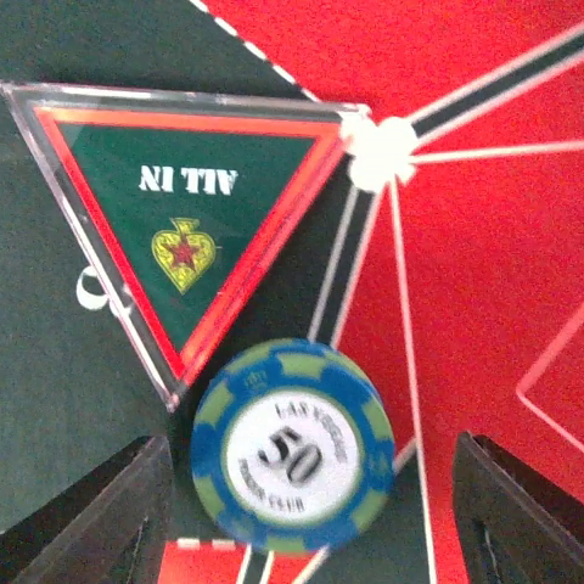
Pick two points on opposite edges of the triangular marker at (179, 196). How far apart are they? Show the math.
True size ~ 6.2 cm
Opposite edges: (83, 247), (351, 106)
Size in the image = sqrt((351 - 83)**2 + (247 - 106)**2) = 303 px
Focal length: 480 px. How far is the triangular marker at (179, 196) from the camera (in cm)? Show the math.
Depth = focal length * true size / size in the image = 480 * 6.2 / 303 = 9.8 cm
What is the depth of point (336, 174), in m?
0.099
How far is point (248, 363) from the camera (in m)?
0.093
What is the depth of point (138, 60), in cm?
9.8
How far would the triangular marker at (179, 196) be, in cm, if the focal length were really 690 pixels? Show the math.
Depth = focal length * true size / size in the image = 690 * 6.2 / 303 = 14.1 cm
